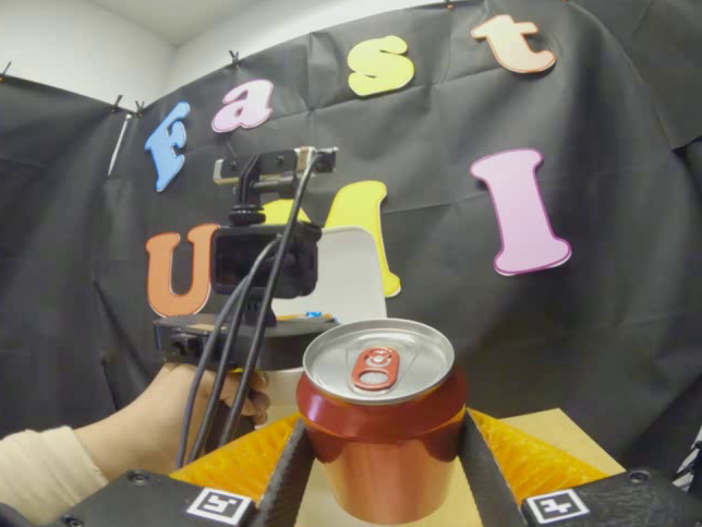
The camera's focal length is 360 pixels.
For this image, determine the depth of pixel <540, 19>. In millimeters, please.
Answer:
Estimated at 650 millimeters.
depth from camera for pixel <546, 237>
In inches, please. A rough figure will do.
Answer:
Estimated at 24 inches.
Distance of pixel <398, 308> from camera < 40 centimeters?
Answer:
No.
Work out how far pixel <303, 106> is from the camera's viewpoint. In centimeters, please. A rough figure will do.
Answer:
Pixel <303, 106> sits about 94 centimeters away.
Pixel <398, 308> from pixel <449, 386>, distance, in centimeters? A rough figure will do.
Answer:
Roughly 65 centimeters.
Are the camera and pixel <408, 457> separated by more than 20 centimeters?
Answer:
No.
